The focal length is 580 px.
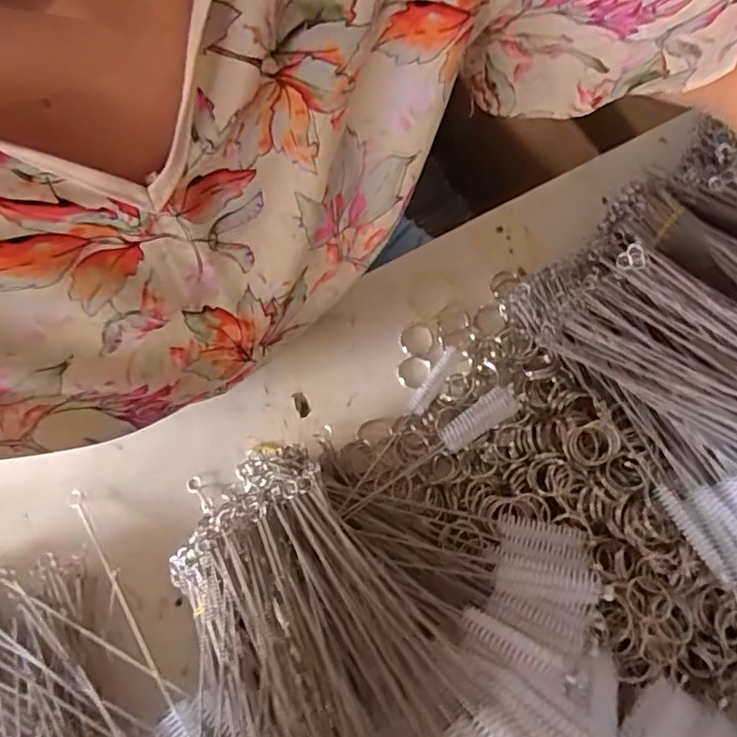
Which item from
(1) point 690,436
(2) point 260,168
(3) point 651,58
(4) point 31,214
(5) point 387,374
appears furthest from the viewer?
(5) point 387,374

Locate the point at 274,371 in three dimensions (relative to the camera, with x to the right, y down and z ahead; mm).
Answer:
(-67, 2, 409)

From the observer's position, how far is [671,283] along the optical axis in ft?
1.238

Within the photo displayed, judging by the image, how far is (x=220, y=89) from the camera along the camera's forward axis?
20.4cm

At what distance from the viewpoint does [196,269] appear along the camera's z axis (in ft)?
0.833

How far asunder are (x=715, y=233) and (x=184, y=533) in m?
0.416

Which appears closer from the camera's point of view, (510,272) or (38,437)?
(38,437)

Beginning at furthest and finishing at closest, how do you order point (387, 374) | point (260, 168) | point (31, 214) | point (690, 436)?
point (387, 374)
point (690, 436)
point (260, 168)
point (31, 214)

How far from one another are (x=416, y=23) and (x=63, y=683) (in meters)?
0.371

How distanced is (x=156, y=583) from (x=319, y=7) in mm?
328

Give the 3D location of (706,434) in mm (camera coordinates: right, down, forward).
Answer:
(198, 39, 338)

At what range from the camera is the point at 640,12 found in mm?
255

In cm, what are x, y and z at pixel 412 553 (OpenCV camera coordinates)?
(2.6, 10.7, 33.3)

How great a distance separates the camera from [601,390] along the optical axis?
0.374 m

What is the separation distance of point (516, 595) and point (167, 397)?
8.19 inches

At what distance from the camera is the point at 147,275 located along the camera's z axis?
238mm

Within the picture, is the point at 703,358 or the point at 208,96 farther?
the point at 703,358

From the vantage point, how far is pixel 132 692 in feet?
1.022

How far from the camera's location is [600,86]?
11.91 inches

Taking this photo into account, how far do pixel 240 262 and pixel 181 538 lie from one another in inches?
7.90

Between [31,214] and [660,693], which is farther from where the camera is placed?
[660,693]

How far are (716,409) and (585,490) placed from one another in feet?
0.294

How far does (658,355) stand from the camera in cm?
36.8
